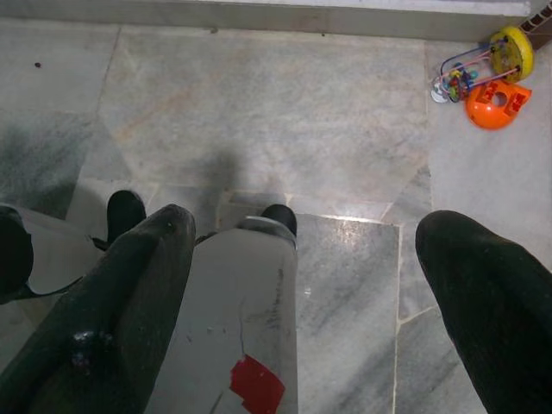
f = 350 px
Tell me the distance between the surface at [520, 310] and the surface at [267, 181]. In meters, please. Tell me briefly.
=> 0.58 meters
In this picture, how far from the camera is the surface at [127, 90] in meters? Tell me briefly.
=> Depth: 0.65 meters.
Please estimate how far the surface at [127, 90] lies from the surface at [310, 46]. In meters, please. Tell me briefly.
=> Approximately 0.35 meters.
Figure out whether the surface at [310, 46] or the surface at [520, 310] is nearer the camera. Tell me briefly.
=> The surface at [520, 310], it seems.
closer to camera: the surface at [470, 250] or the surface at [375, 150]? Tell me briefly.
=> The surface at [470, 250], it seems.
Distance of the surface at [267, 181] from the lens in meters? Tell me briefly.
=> Depth: 0.63 meters.
